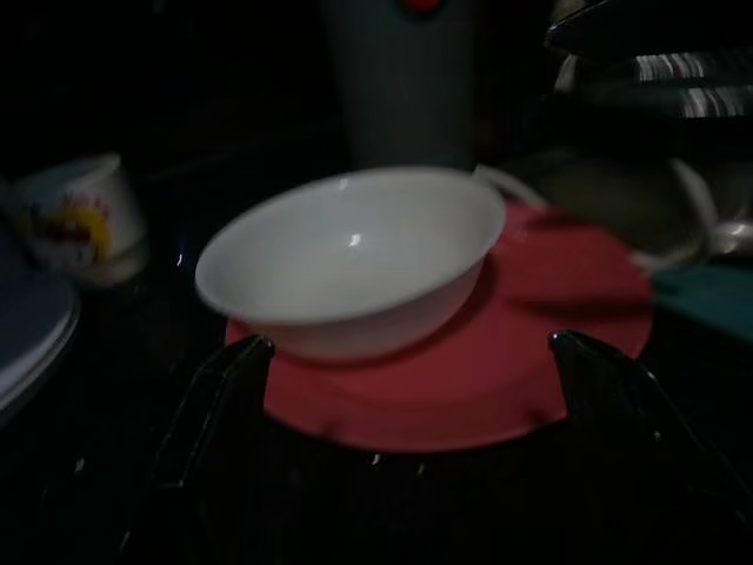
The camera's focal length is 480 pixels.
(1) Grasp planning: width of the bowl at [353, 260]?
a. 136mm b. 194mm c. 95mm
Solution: a.
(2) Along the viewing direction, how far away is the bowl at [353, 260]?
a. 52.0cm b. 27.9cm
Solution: b.
